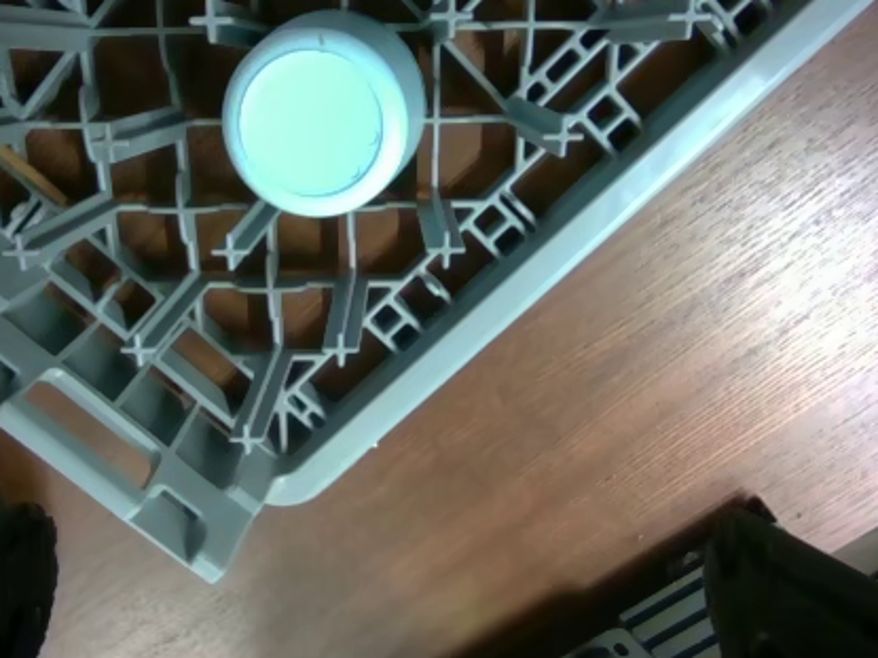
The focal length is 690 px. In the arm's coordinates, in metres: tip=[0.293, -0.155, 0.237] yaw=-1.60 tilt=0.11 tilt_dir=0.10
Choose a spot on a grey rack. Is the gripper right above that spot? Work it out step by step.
Grey rack: pixel (244, 451)
Where the gripper would land: (387, 207)
Gap right in the image ≈ -0.070 m
Gap up in the image ≈ -0.121 m
Image right, in the arm's axes = (cos(yaw), sin(yaw)) = (cos(-1.60), sin(-1.60)) = (-0.029, -1.000)
Image up, in the arm's axes = (-sin(yaw), cos(yaw)) = (1.000, -0.029)
Move = gap right × image right + gap up × image up = -0.070 × (-0.029, -1.000) + (-0.121) × (1.000, -0.029) = (-0.119, 0.074) m
Goal = tip + move = (0.293, -0.155) + (-0.119, 0.074) = (0.174, -0.081) m
Length of the move = √((-0.119)² + 0.074²) = 0.140 m
Lined up (within 0.02 m)? 0.140 ≥ 0.02, so no
